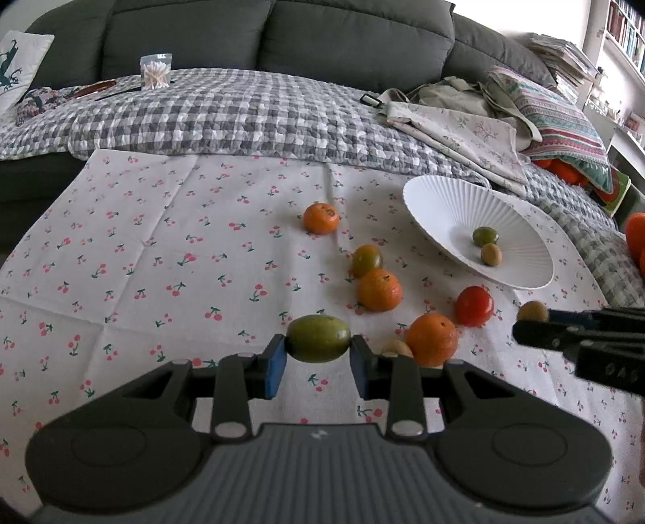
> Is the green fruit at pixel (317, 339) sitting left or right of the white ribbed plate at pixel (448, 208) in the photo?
left
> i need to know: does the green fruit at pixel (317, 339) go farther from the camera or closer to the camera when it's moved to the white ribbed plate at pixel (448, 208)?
farther
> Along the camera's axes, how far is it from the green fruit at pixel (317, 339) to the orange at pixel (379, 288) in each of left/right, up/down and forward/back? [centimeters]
5.0 to the right, 1.8 up, 10.3 forward
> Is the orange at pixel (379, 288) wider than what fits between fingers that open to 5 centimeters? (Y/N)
N.
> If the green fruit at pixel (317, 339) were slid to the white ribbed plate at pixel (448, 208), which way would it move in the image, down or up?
up
